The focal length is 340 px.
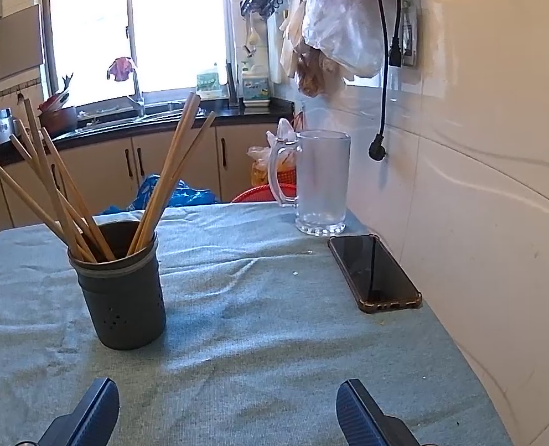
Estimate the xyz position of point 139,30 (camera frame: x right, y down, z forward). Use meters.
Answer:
(-0.742, -1.213, 1.705)

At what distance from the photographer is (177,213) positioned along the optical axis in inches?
23.09

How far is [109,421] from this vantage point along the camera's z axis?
0.088m

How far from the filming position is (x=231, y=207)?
61.2cm

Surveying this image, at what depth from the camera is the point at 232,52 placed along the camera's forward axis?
71.42 inches

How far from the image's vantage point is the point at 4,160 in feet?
4.114

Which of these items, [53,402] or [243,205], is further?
[243,205]

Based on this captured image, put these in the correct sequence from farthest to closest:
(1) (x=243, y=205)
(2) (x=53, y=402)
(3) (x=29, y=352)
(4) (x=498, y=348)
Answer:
1. (1) (x=243, y=205)
2. (4) (x=498, y=348)
3. (3) (x=29, y=352)
4. (2) (x=53, y=402)

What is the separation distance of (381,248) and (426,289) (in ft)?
0.635

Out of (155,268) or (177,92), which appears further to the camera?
(177,92)

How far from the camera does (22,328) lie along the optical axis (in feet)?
0.958

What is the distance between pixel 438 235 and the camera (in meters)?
0.543

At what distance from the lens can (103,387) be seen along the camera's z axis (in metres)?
0.092

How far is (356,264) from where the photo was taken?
42.7cm

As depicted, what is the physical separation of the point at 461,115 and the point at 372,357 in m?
0.388

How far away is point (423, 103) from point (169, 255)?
1.640 ft

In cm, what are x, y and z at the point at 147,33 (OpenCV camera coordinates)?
(-69.5, -118.6, 172.5)

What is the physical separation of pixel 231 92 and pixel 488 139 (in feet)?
5.454

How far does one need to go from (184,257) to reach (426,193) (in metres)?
0.428

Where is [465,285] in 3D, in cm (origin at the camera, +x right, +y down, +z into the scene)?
(30.2, 8.2, 46.8)

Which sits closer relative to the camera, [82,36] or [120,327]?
[120,327]

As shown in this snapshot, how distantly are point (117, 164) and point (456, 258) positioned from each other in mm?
1377

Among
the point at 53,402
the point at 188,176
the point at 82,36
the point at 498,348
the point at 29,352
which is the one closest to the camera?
the point at 53,402
